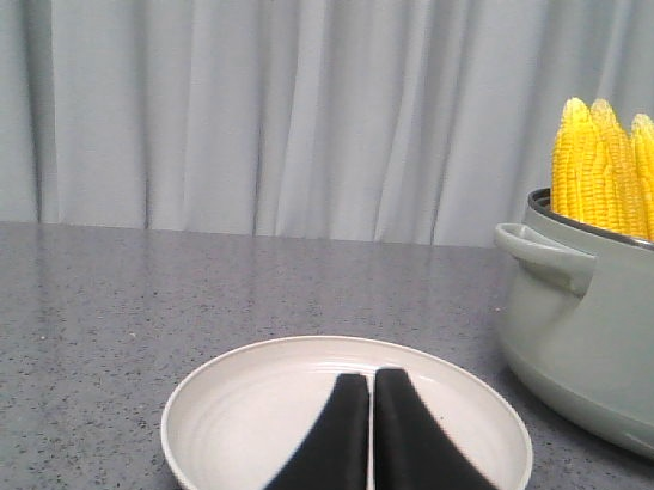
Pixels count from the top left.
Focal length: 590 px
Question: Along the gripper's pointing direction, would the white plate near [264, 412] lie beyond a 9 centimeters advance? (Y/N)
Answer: Y.

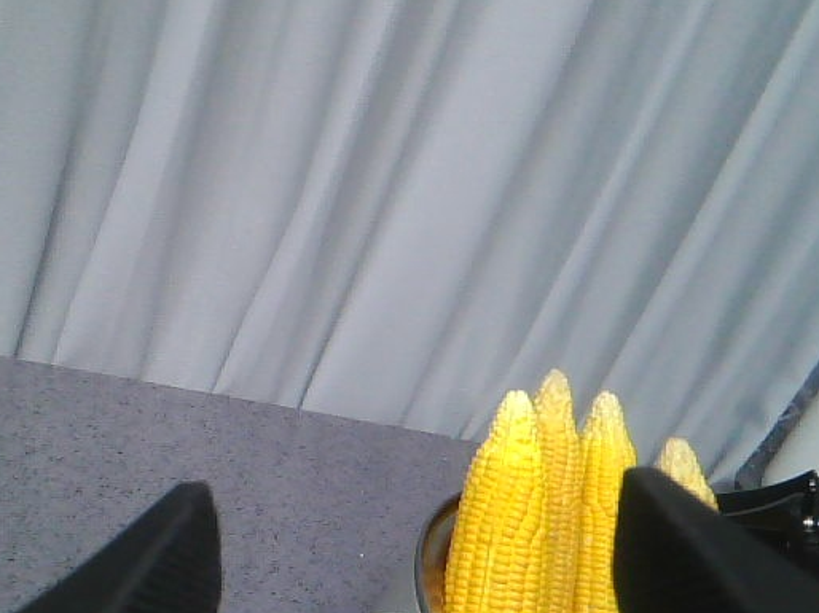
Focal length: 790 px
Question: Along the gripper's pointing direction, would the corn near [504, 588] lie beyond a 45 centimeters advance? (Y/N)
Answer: N.

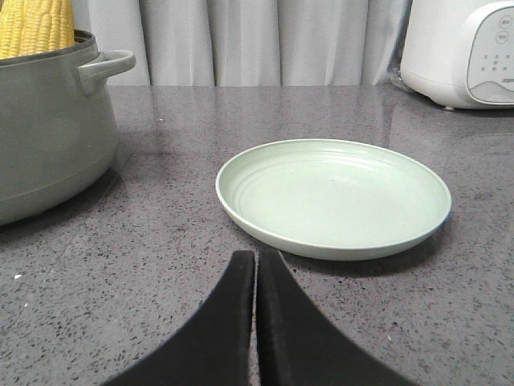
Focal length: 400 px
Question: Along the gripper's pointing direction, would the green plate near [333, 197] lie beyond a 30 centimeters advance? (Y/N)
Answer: N.

